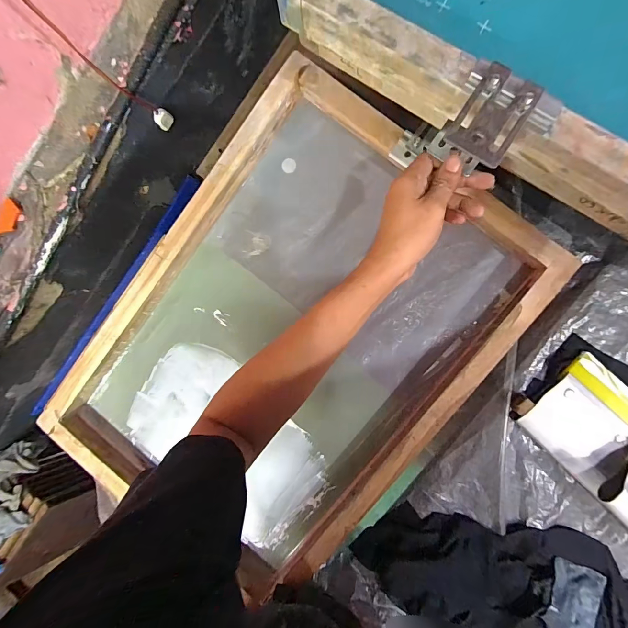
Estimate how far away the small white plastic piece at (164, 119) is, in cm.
70.2
